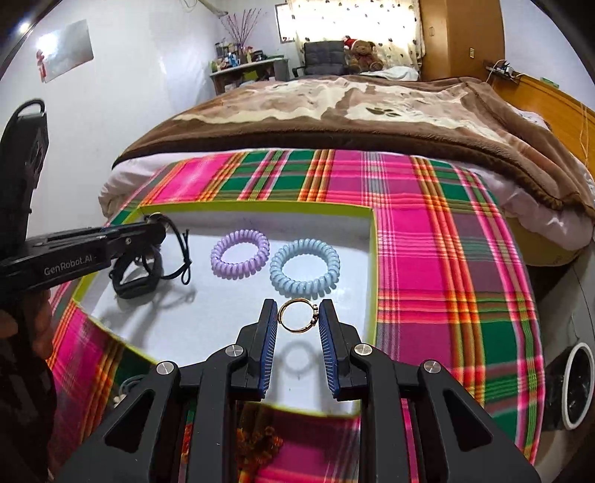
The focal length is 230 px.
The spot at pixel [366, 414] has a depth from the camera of 4.9 centimetres.
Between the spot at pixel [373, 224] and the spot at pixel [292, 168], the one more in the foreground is the spot at pixel [373, 224].
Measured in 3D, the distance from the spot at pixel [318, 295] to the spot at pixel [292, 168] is 19.6 centimetres.
